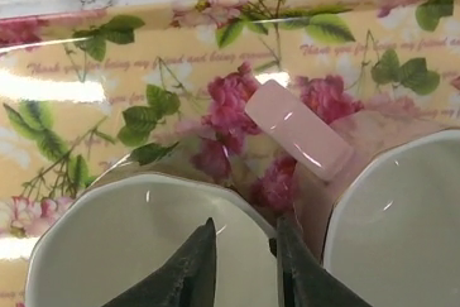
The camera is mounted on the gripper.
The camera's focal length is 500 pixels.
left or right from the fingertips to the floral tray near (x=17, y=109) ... left
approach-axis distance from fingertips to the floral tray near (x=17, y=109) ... 10 cm
